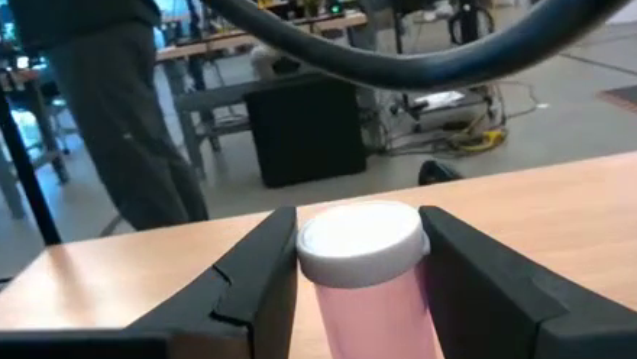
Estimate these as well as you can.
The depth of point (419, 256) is 0.1 m.
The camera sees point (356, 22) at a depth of 2.8 m.
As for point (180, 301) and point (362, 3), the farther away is point (362, 3).
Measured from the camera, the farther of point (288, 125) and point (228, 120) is point (228, 120).
